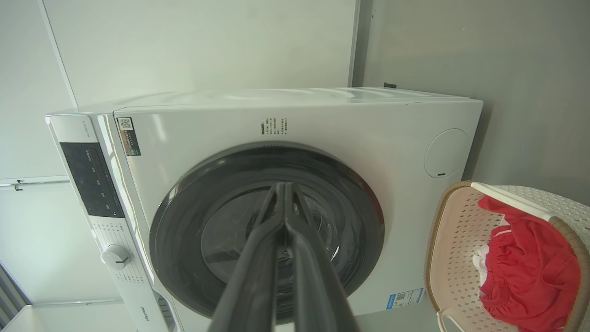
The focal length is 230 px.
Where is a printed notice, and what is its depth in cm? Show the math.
Position in the image: (273, 125)
Endpoints: (260, 126), (287, 126)
Apparent size = 287 - 260 = 27 px
Physical size ~ 4.8 cm
Distance = focal length * physical size / apparent size = 230 * 4.8 / 27 = 40.9 cm
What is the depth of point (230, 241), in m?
0.51
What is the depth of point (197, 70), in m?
0.90
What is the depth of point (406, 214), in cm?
52.8
